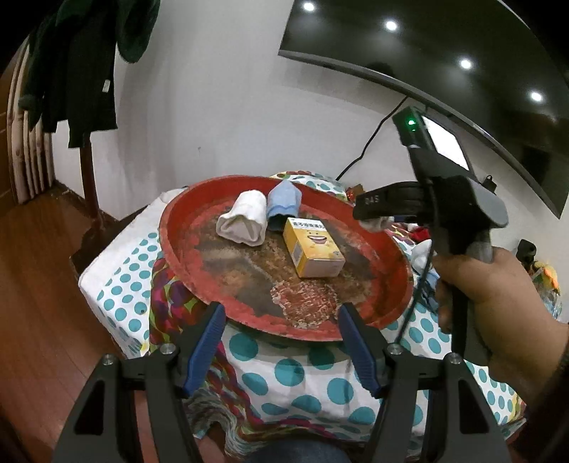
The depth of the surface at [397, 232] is 0.434 m.
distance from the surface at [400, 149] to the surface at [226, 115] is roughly 0.497 m
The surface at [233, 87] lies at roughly 0.502 m from the camera.
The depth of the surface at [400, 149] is 0.455 m.
